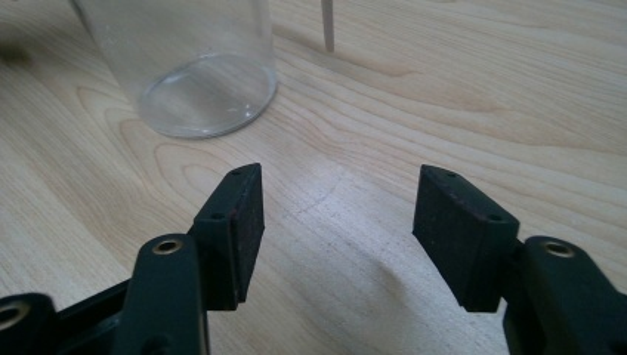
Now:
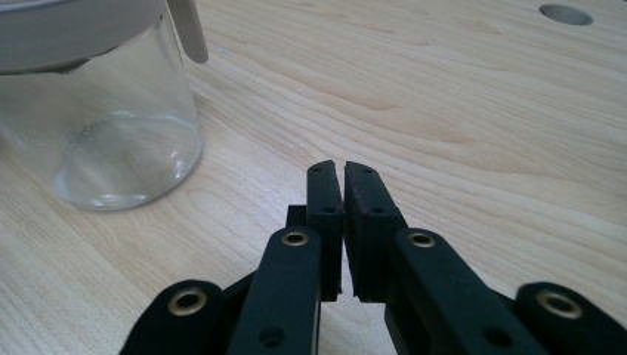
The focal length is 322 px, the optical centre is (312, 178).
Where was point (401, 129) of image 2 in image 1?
[419, 97]
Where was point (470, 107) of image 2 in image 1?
[502, 71]
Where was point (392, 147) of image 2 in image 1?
[408, 117]
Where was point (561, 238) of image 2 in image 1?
[604, 222]
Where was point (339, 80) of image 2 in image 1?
[352, 44]
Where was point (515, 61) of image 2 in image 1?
[558, 16]
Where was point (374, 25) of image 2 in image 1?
out of view
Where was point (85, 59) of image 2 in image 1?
moved
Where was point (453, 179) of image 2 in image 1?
[477, 154]
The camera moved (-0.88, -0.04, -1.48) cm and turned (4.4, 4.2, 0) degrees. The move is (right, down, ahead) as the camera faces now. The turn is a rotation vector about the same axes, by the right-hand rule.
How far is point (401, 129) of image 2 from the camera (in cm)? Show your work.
Match in image 1: (419, 97)
Lens distortion: small
With the camera's turn undone = (419, 97) rotated by (-4.4, -4.2, 0) degrees = (392, 124)
Disparity in x = 392 - 401 = -9 px, too small to triangulate
Depth ~ 19.6 cm
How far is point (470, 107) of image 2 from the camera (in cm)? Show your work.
Match in image 1: (502, 71)
Lens distortion: small
With the camera's turn undone = (502, 71) rotated by (-4.4, -4.2, 0) degrees = (468, 101)
Disparity in y = 101 - 107 = -6 px, too small to triangulate
Depth ~ 21.4 cm
